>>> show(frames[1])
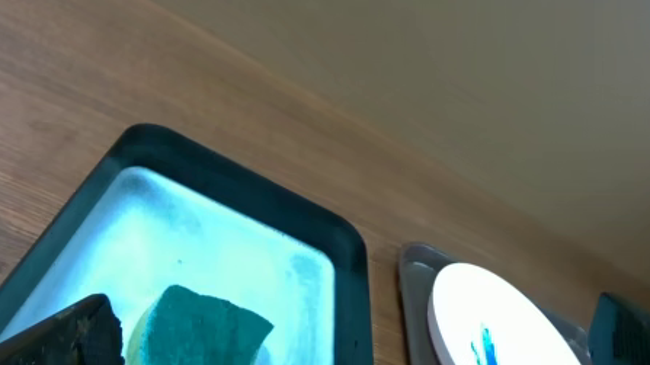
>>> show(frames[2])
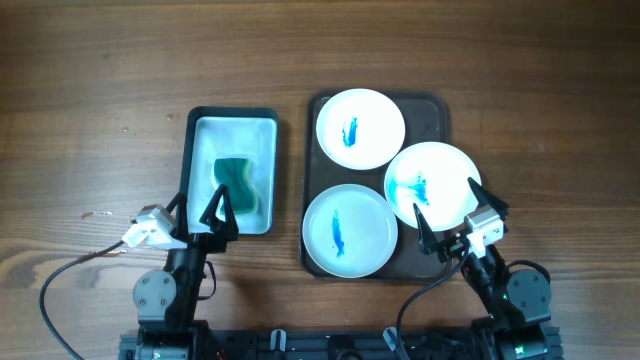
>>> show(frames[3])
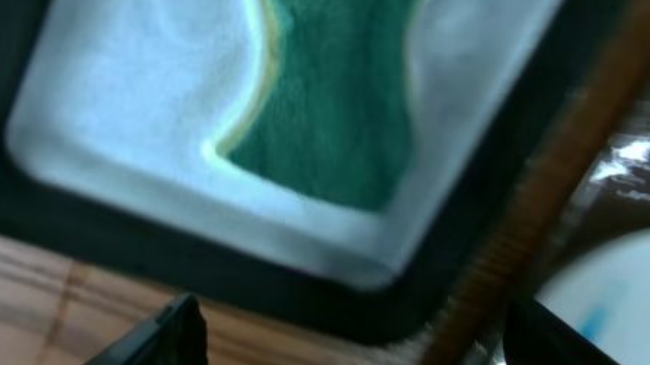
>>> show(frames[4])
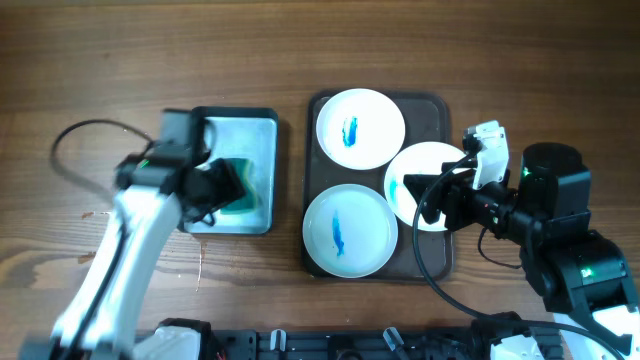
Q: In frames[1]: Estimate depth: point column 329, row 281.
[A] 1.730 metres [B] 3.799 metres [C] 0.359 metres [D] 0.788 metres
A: C
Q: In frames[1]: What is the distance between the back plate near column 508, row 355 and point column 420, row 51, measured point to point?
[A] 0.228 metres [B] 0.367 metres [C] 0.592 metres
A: B
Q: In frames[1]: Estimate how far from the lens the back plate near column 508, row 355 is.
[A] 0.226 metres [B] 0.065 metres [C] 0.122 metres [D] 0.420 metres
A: D
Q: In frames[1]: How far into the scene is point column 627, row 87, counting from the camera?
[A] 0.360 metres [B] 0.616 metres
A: B
